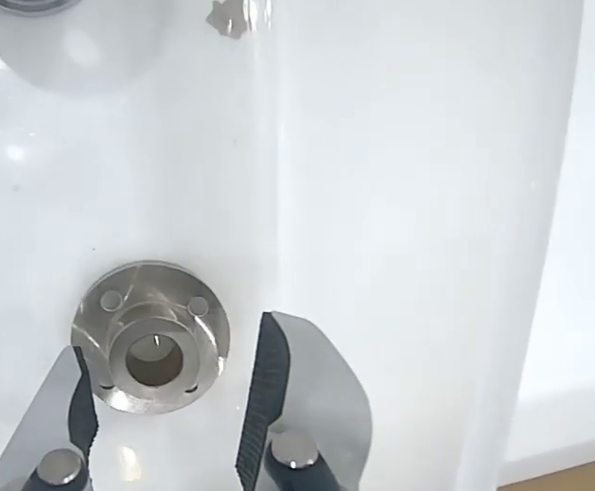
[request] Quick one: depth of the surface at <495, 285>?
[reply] 197 mm
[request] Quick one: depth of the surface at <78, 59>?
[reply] 135 mm
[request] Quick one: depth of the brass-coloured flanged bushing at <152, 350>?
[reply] 143 mm
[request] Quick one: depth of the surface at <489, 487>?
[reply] 217 mm
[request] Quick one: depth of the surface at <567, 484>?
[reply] 218 mm
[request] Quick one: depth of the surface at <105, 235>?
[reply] 145 mm
